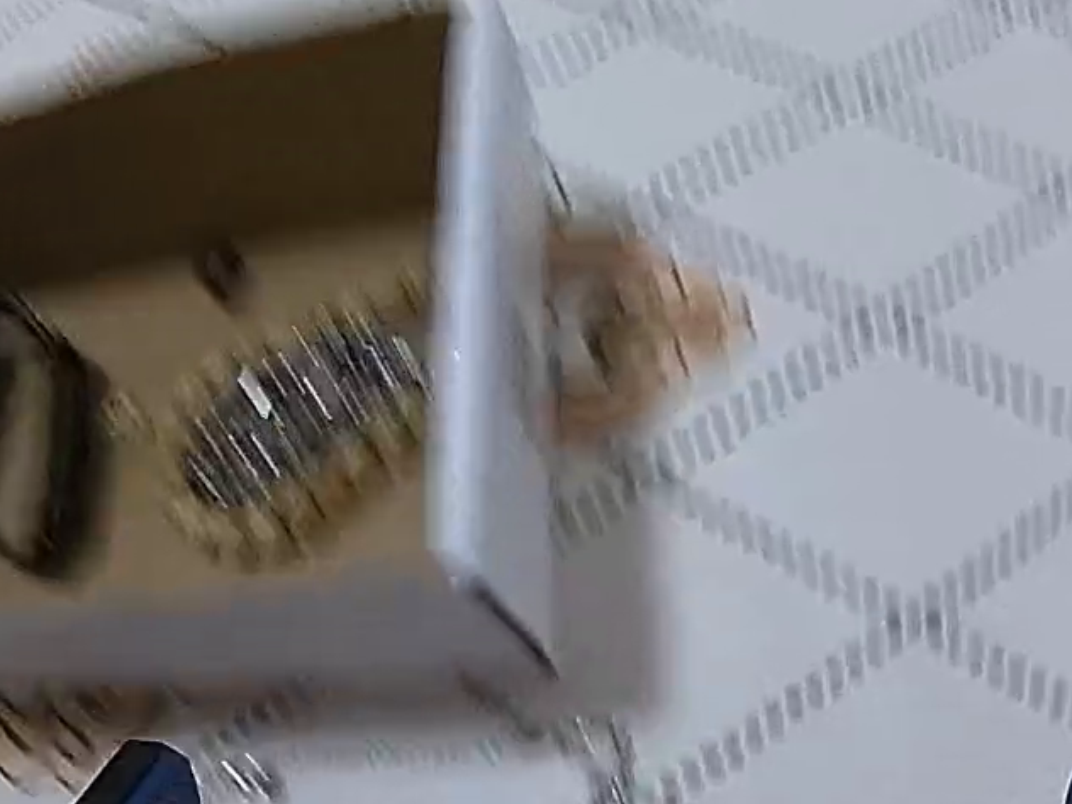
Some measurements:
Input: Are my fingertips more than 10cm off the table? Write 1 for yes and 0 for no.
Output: 0
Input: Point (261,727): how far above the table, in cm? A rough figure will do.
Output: Relative to the table, the height of point (261,727) is 0cm.
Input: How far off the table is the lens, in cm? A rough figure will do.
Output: The camera is 21cm above the table.
